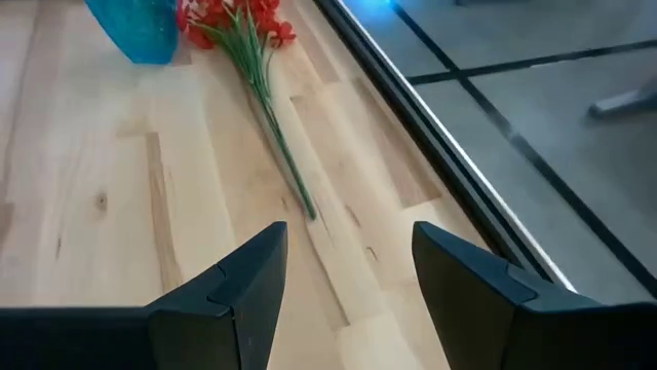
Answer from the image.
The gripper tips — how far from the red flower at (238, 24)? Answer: 356 millimetres
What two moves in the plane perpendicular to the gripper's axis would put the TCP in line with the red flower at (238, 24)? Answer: left 112 millimetres, then up 90 millimetres
